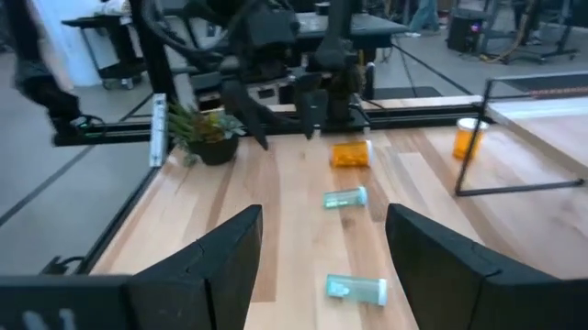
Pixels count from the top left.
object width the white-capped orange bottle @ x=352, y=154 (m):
0.043
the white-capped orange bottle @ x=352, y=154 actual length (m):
0.070
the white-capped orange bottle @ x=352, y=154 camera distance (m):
0.525
